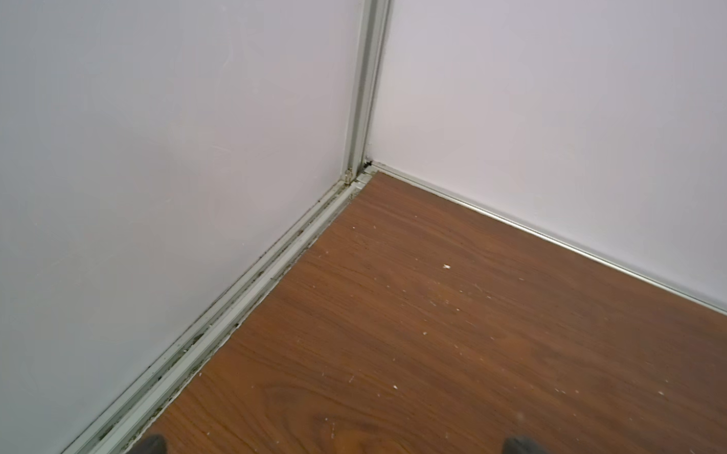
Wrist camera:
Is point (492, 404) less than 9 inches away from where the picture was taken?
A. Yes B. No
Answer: B
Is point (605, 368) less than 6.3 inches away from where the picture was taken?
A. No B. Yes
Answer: A
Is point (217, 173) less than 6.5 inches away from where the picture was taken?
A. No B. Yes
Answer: A
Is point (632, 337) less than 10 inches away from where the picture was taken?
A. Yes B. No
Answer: B
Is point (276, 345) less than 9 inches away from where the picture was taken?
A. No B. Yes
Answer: A
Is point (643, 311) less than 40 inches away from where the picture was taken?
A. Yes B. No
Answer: A
